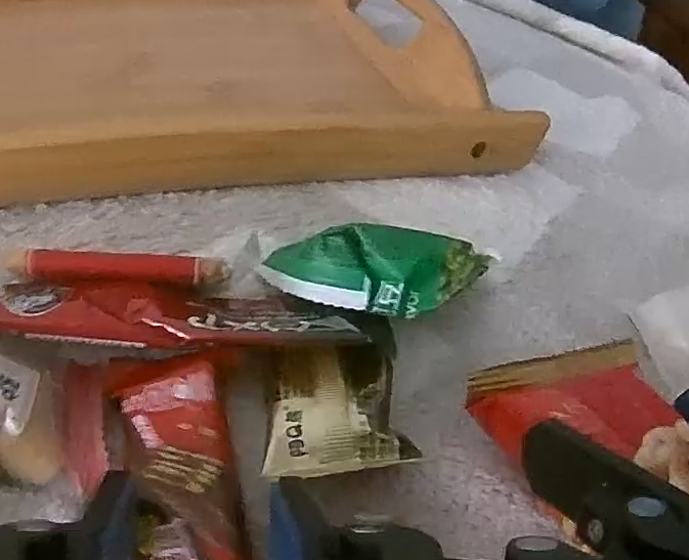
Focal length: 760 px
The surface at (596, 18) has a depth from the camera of 25.3 inches.
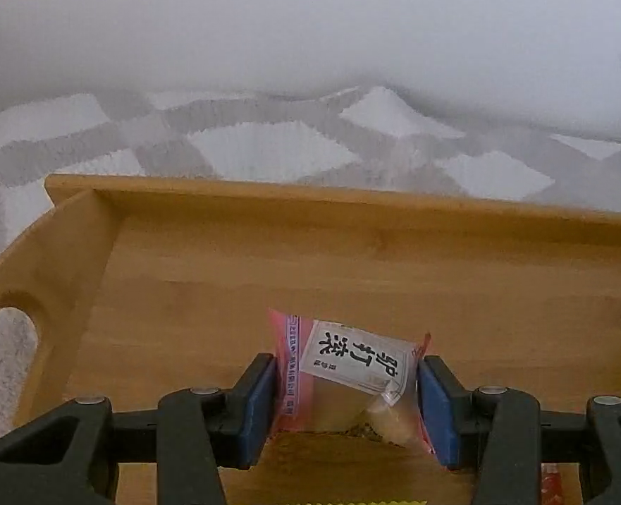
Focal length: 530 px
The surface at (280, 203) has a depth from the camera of 9.7 inches.
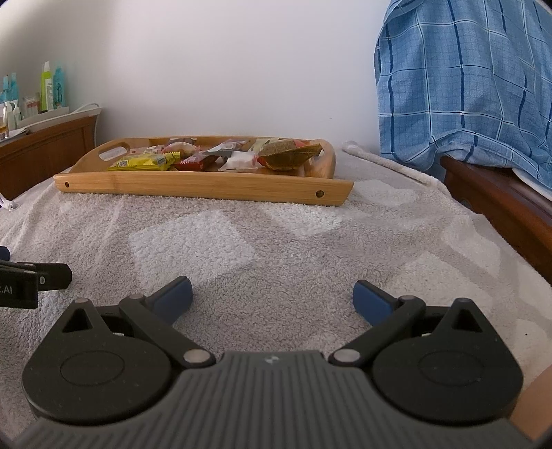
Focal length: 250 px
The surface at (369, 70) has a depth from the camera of 21.7 inches.
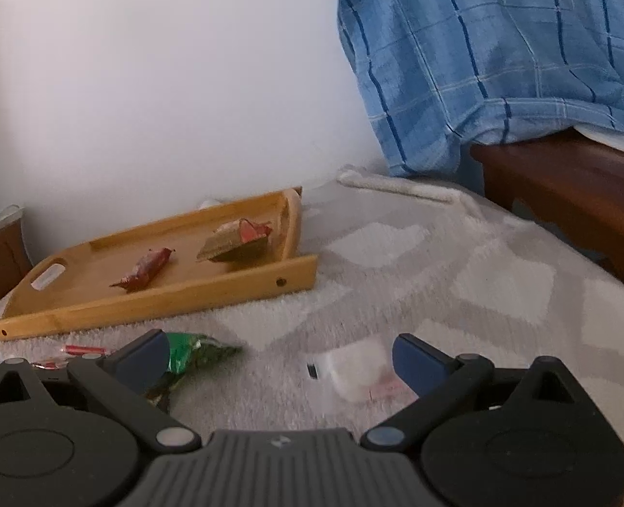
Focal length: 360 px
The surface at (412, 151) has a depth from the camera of 24.1 inches.
